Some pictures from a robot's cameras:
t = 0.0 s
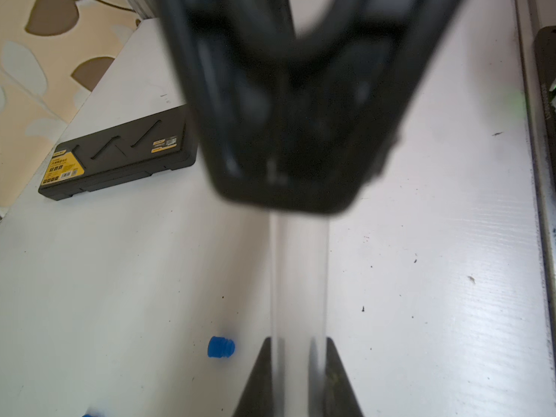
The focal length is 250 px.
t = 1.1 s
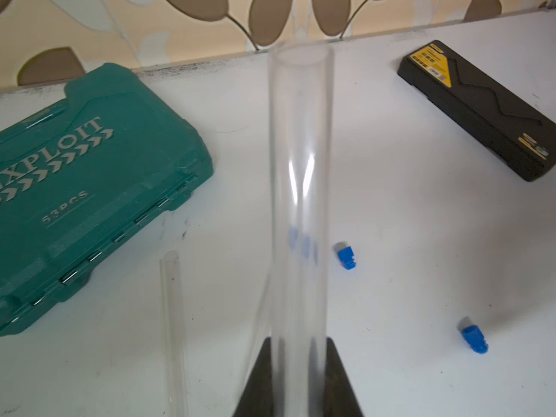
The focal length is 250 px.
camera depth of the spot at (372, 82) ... 0.387 m
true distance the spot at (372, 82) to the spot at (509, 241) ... 0.280 m
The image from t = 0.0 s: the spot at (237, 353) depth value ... 0.229 m
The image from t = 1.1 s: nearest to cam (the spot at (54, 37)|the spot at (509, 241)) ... the spot at (509, 241)
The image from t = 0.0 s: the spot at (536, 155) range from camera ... 0.210 m
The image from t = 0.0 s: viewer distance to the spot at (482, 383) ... 0.164 m
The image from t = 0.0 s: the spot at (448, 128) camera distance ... 0.250 m
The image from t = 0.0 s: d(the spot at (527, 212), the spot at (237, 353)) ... 0.279 m
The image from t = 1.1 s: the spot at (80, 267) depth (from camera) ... 0.242 m
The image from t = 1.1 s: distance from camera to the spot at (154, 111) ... 0.289 m
